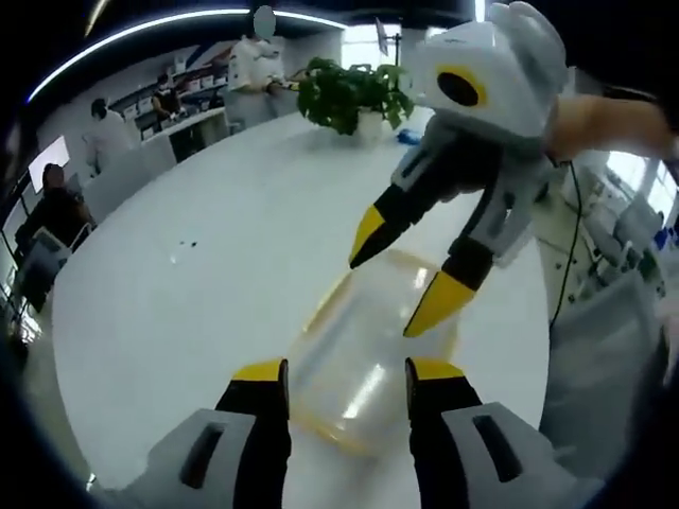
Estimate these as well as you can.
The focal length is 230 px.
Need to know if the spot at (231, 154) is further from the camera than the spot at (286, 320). yep
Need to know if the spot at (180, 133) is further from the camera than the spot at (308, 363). yep
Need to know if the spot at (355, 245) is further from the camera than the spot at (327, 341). nope
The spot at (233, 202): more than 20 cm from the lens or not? yep
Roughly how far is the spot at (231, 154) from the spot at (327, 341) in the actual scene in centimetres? 72.8 cm
